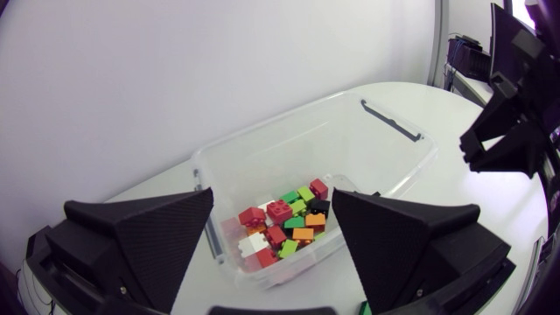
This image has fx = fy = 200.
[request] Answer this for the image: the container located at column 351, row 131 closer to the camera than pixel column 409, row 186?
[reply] No.
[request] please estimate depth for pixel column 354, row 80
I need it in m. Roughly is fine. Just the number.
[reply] 0.72
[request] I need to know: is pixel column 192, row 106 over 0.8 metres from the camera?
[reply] No.
